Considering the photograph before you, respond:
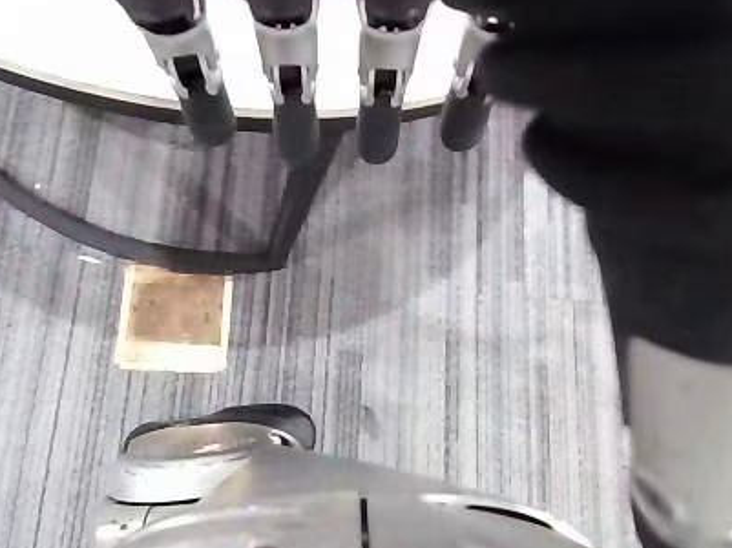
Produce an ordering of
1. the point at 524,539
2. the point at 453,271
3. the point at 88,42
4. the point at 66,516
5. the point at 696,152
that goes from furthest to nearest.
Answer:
1. the point at 453,271
2. the point at 66,516
3. the point at 88,42
4. the point at 524,539
5. the point at 696,152

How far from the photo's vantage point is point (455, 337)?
621 mm

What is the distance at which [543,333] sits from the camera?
25.53 inches

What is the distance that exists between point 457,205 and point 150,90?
0.450 metres

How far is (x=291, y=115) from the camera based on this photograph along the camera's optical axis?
0.522ft

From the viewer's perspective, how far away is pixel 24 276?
532mm

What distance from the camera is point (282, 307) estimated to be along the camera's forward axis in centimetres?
58.3

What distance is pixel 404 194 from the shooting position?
639 mm

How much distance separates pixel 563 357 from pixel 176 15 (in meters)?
0.622

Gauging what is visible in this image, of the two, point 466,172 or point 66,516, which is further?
point 466,172

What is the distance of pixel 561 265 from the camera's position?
67.1cm

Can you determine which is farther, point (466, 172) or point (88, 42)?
point (466, 172)

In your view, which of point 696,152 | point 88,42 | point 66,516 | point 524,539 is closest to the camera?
point 696,152

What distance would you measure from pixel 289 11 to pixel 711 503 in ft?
0.378

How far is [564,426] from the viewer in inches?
24.91

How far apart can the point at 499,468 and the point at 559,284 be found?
22.7 cm

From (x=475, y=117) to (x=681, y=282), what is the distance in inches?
4.55

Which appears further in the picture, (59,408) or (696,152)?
(59,408)

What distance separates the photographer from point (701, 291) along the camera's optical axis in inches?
2.48

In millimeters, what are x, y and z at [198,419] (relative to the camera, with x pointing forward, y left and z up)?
(539, 166, -144)

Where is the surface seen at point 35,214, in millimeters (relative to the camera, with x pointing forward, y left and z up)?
(543, 327, 58)

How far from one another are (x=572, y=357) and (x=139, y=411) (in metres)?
0.479

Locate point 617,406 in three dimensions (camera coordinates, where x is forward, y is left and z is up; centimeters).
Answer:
(65.2, -29.6, -15.6)
